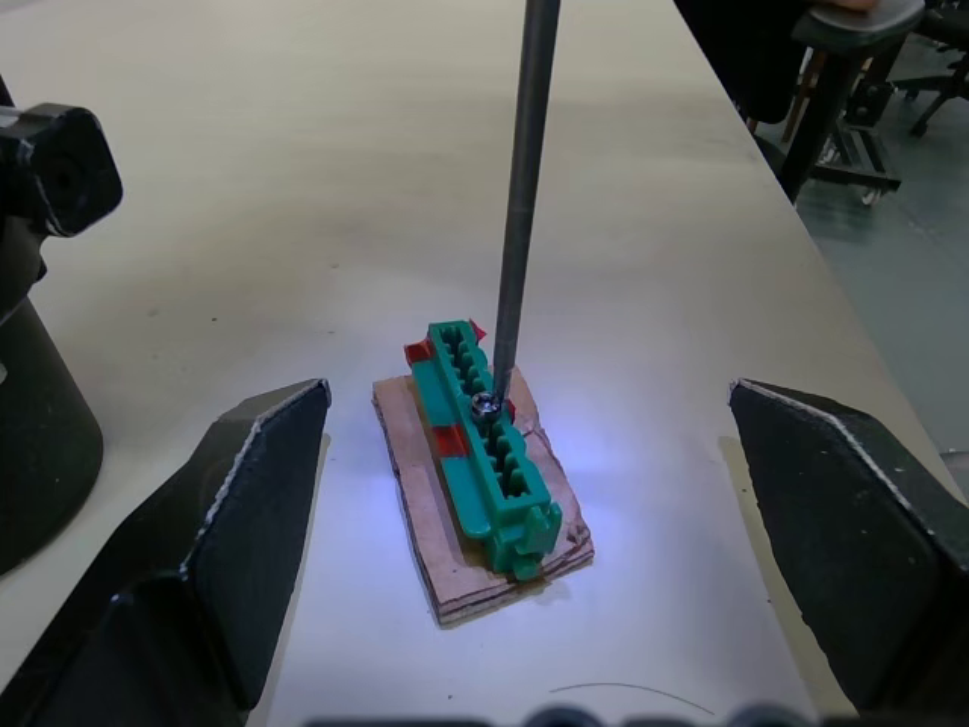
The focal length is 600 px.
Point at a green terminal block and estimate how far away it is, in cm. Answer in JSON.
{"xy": [506, 508], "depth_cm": 8.8}
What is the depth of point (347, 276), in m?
0.153
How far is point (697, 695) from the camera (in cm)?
8.2
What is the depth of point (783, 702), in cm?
8.2
